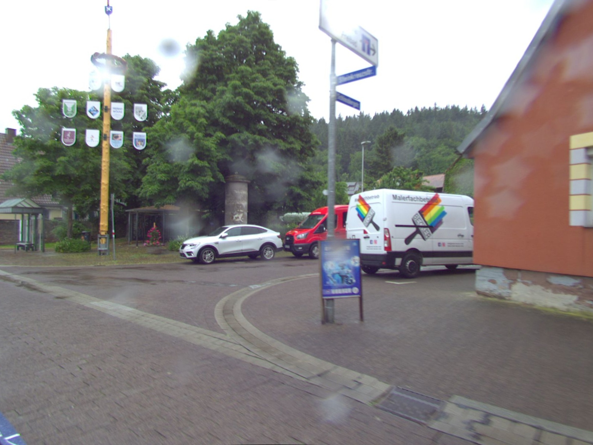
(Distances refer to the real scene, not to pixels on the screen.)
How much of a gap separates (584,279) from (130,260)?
15629mm

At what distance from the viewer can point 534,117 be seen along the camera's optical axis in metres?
6.55

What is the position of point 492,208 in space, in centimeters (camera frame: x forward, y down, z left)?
(721, -26, -367)

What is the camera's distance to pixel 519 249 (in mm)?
6780

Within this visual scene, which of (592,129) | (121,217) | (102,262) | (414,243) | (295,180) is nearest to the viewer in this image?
(592,129)

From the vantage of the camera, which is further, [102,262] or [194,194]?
[194,194]

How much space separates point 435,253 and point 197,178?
12.2 meters

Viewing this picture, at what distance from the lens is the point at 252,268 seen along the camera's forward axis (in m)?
13.4

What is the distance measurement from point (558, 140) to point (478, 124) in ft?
4.48

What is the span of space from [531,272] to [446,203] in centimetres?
493

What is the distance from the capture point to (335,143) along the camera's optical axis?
5751 millimetres

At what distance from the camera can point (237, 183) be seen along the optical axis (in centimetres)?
2149

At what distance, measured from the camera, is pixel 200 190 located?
63.2ft

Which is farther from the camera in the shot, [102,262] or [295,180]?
[295,180]

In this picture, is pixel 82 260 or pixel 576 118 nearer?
pixel 576 118

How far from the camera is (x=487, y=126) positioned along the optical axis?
7.14 metres

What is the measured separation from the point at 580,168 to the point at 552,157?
0.48m

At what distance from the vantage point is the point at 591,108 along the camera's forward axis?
587 centimetres

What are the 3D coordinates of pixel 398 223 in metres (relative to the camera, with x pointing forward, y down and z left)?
(10.36, 0.03, -2.78)

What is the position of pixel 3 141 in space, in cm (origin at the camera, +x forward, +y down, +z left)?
(3367, -748, 2793)

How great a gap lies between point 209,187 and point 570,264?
63.3 feet

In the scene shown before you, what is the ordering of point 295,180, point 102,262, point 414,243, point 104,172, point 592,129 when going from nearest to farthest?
point 592,129
point 414,243
point 102,262
point 104,172
point 295,180

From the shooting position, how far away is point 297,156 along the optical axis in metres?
24.6
